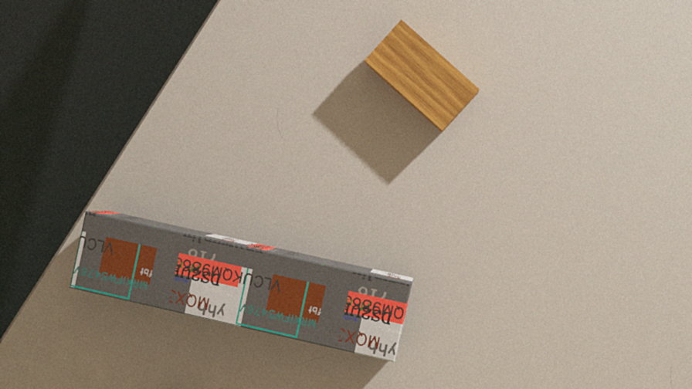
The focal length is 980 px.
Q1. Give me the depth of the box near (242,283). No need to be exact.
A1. 561 millimeters

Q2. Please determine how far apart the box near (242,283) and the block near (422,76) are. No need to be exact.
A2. 159 millimeters

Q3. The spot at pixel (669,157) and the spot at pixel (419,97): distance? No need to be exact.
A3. 152 millimeters

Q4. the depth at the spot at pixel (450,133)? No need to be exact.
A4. 593 millimeters

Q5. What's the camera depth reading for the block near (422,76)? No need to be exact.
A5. 574 millimeters

